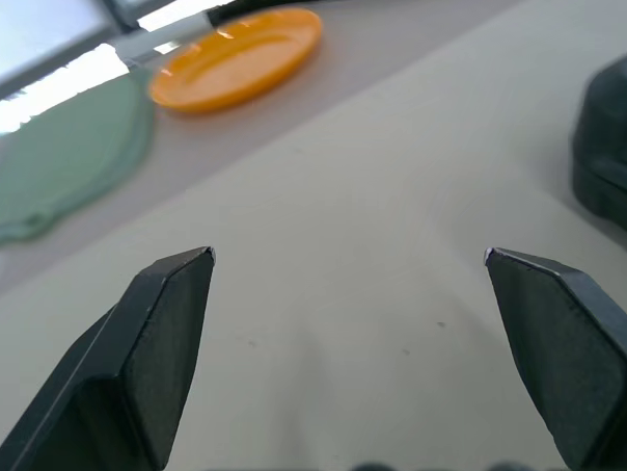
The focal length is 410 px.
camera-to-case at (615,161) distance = 16.9 cm
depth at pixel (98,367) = 5.9 cm
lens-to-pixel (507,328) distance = 9.5 cm
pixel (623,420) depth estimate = 5.9 cm
